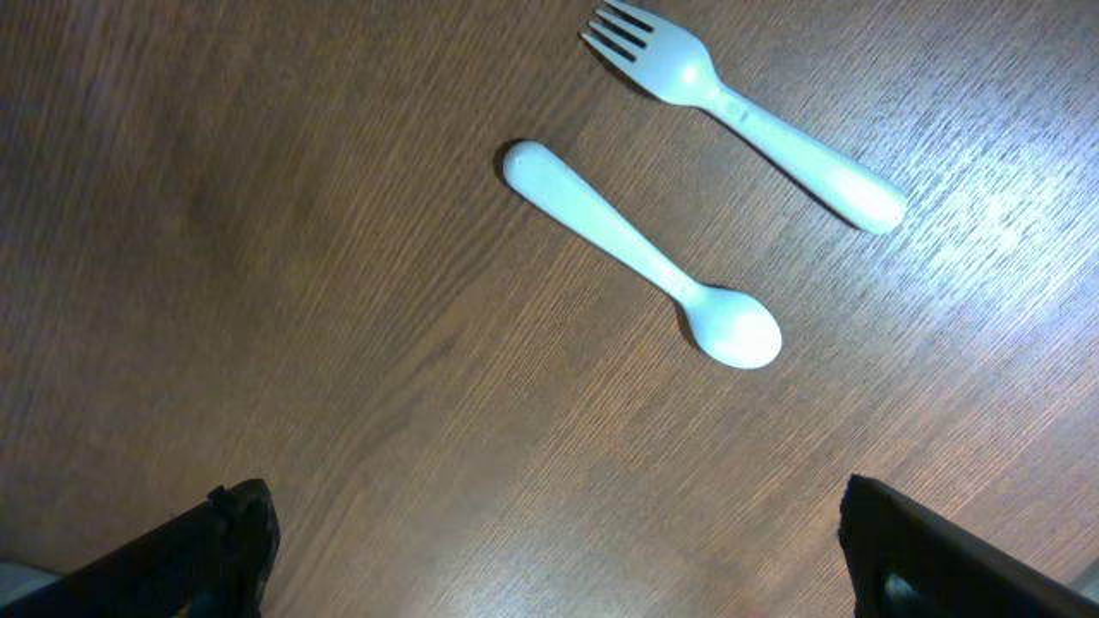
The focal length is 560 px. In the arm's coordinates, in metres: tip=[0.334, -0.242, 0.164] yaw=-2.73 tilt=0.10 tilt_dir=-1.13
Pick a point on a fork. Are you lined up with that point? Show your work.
Fork: pixel (661, 57)
Going straight down, the gripper lands at: (548, 260)
Error right in the image ≈ 0.045 m
Error up in the image ≈ 0.086 m
Image right, in the arm's axes = (cos(yaw), sin(yaw)) = (cos(-2.73), sin(-2.73)) = (-0.916, -0.400)
Image up, in the arm's axes = (-sin(yaw), cos(yaw)) = (0.400, -0.916)
Move = error right * image right + error up * image up = 0.045 * (-0.916, -0.400) + 0.086 * (0.400, -0.916) = (-0.007, -0.097) m
Goal = tip + move = (0.334, -0.242) + (-0.007, -0.097) = (0.327, -0.339) m
Length of the move = sqrt((-0.007)^2 + (-0.097)^2) = 0.097 m
Lined up (within 0.02 m)? 0.097 >= 0.02, so no
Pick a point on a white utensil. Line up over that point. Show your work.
White utensil: pixel (734, 327)
Going straight down, the gripper lands at: (548, 260)
Error right in the image ≈ 0.087 m
Error up in the image ≈ -0.029 m
Image right, in the arm's axes = (cos(yaw), sin(yaw)) = (cos(-2.73), sin(-2.73)) = (-0.916, -0.400)
Image up, in the arm's axes = (-sin(yaw), cos(yaw)) = (0.400, -0.916)
Move = error right * image right + error up * image up = 0.087 * (-0.916, -0.400) + (-0.029) * (0.400, -0.916) = (-0.091, -0.008) m
Goal = tip + move = (0.334, -0.242) + (-0.091, -0.008) = (0.243, -0.250) m
Length of the move = sqrt((-0.091)^2 + (-0.008)^2) = 0.091 m
Lined up before moving (within 0.02 m)? 0.091 >= 0.02, so no
